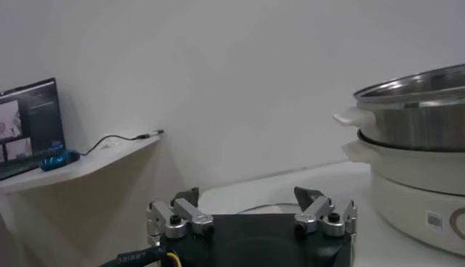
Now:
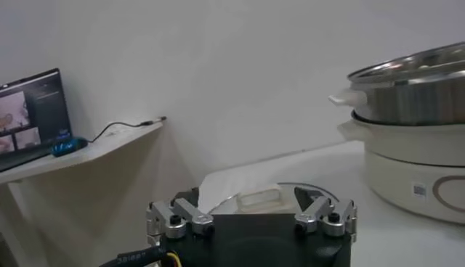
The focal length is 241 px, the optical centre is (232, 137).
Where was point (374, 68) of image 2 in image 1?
[381, 86]
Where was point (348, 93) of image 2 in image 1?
[355, 112]
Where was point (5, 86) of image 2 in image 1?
[2, 94]
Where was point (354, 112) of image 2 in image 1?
[360, 132]
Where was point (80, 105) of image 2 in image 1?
[75, 116]
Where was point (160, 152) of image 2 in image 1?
[156, 166]
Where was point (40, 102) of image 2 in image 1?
[34, 112]
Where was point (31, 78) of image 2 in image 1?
[27, 87]
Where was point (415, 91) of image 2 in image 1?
[427, 114]
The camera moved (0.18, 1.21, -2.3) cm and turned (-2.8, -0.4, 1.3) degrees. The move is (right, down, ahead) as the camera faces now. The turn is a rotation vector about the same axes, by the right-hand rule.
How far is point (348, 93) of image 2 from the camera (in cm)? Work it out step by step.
Match in image 1: (355, 112)
Lens distortion: small
Without the rotation = (355, 112) rotated by (2.8, 0.4, -1.3) degrees = (357, 97)
Disparity in x = 357 − 348 = 9 px, too small to triangulate
Depth by eye ≈ 39.0 cm
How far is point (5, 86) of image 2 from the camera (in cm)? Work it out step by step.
Match in image 1: (2, 94)
Lens distortion: small
Without the rotation = (2, 94) rotated by (2.8, 0.4, -1.3) degrees = (2, 87)
Disparity in x = 2 − 5 = -3 px, too small to triangulate
Depth by eye ≈ 80.0 cm
